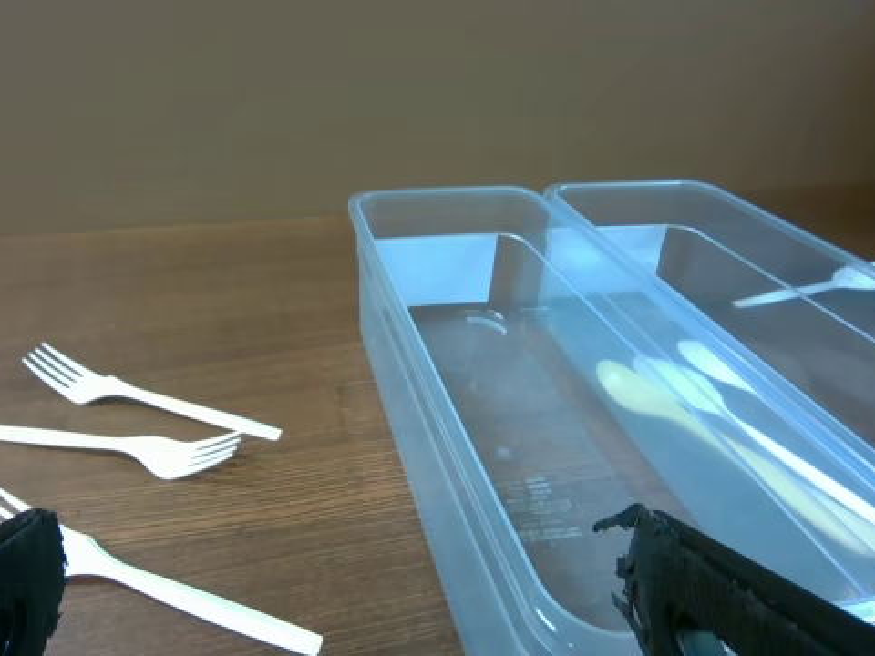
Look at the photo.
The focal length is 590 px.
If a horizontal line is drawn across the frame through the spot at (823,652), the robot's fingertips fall above it.
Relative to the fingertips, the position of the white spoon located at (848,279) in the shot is higher.
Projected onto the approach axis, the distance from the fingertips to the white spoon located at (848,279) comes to 23 cm.
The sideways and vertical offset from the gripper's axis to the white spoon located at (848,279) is 28 cm to the right and 5 cm down.
